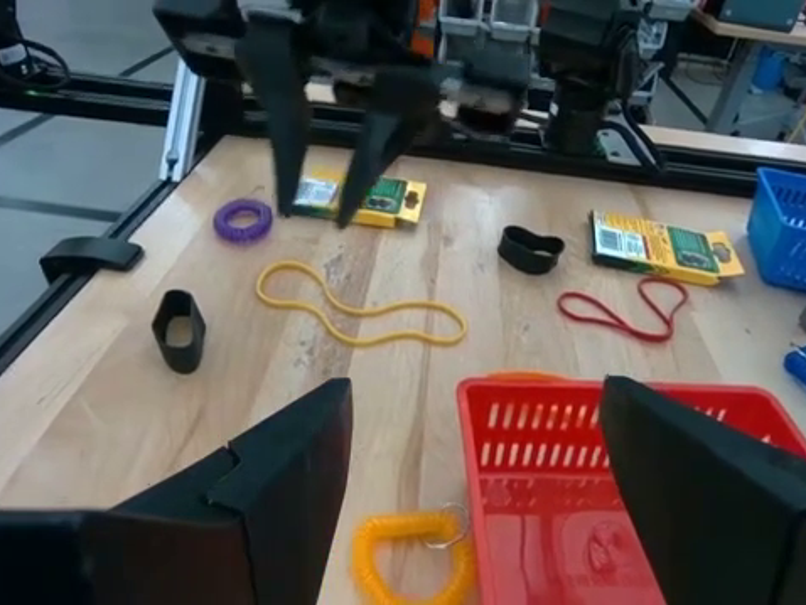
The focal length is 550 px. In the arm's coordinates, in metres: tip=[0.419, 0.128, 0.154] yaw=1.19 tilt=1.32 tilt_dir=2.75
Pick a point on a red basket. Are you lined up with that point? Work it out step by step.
Red basket: pixel (560, 555)
Where the gripper would land if lowered vertically: below the picture
Error right in the picture: about 0.061 m
Error up in the picture: about 0.057 m
Picture right, in the arm's axes = (cos(yaw), sin(yaw)) = (cos(1.19), sin(1.19)) = (0.372, 0.928)
Picture up, in the arm's axes = (-sin(yaw), cos(yaw)) = (-0.928, 0.372)
Move = error right * picture right + error up * picture up = 0.061 * (0.372, 0.928) + 0.057 * (-0.928, 0.372) = (-0.030, 0.078) m
Target = tip + move = (0.419, 0.128) + (-0.030, 0.078) = (0.389, 0.206) m
Length of the move = sqrt((-0.030)^2 + 0.078^2) = 0.084 m
Lined up (within 0.02 m)? 0.084 >= 0.02, so no
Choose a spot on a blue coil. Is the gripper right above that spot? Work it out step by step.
Blue coil: pixel (803, 361)
Where the gripper would land if lowered vertically: below the picture
Error right in the picture: about 0.247 m
Error up in the picture: about 0.190 m
Picture right, in the arm's axes = (cos(yaw), sin(yaw)) = (cos(1.19), sin(1.19)) = (0.372, 0.928)
Picture up, in the arm's axes = (-sin(yaw), cos(yaw)) = (-0.928, 0.372)
Move = error right * picture right + error up * picture up = 0.247 * (0.372, 0.928) + 0.190 * (-0.928, 0.372) = (-0.084, 0.300) m
Target = tip + move = (0.419, 0.128) + (-0.084, 0.300) = (0.335, 0.428) m
Length of the move = sqrt((-0.084)^2 + 0.300^2) = 0.312 m
Lined up (within 0.02 m)? 0.312 >= 0.02, so no
